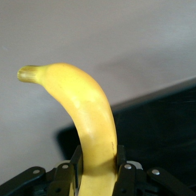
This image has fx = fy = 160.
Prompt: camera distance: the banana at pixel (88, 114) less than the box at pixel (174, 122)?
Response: yes

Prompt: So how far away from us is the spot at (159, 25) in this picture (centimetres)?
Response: 29.2 centimetres

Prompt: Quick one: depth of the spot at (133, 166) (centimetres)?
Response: 11.6 centimetres

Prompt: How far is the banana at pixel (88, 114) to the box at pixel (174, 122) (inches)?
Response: 9.6 inches

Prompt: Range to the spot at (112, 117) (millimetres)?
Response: 144 millimetres

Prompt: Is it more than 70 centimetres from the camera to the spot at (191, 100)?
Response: no

